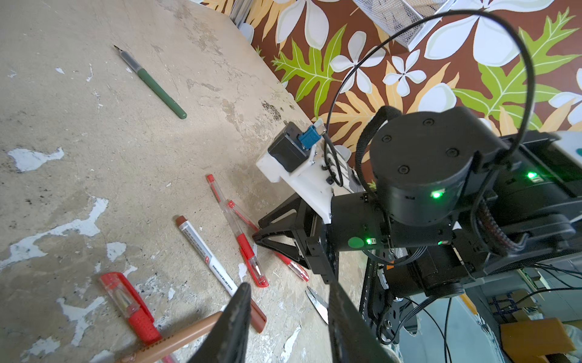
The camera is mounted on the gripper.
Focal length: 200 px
Question: Estimate how far from the lens the point at 228,318 is.
Answer: 7 centimeters

Question: Is the point at 451,322 located more distant from the camera compared to the point at 222,189?
Answer: yep

Question: Say which is nearer to the lens: the point at 446,28 or the point at 167,205.
Answer: the point at 167,205

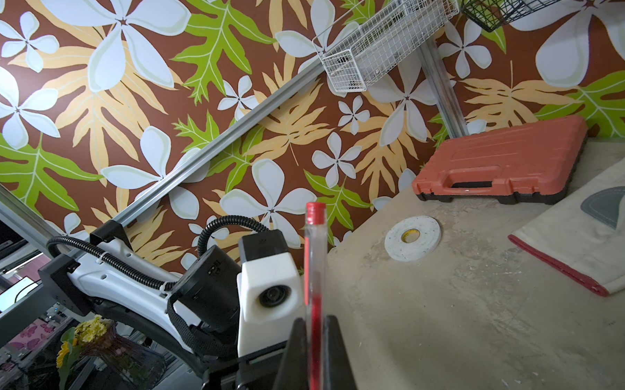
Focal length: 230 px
Question: Estimate how far from the lens the point at 299,192 is.
Answer: 66 centimeters

Question: Is the point at 533,365 located more distant from the camera compared to the point at 257,116?
Answer: nope

Question: Say which is nearer to the lens: the point at 490,315 or the point at 365,162.
Answer: the point at 490,315

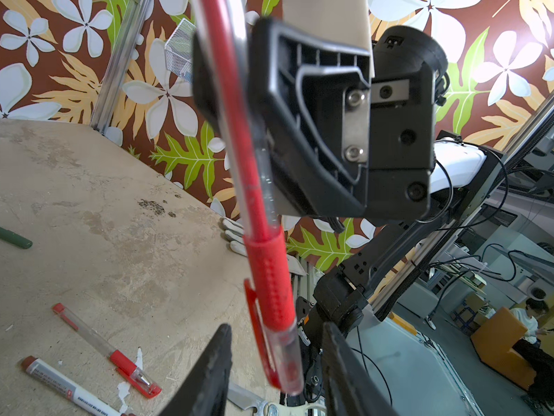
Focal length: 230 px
Question: Estimate how far from the lens the point at 49,334 is.
Answer: 24 centimeters

Question: Is the point at 219,374 located more distant from the camera compared to the point at 320,244?
Answer: nope

Question: Say which is nearer to the lens: the point at 293,323 or the point at 359,94.
Answer: the point at 293,323

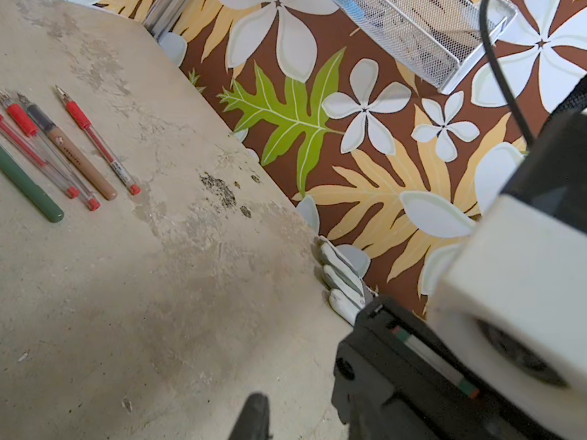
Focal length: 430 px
Question: Estimate how far from the lens the point at 476,248 is.
Answer: 7 centimeters

Question: Is the point at 328,117 located more distant from the camera compared to the point at 577,195?
Answer: yep

Question: Say which is nearer to the lens: the point at 125,419 or the point at 12,119.
Answer: the point at 125,419

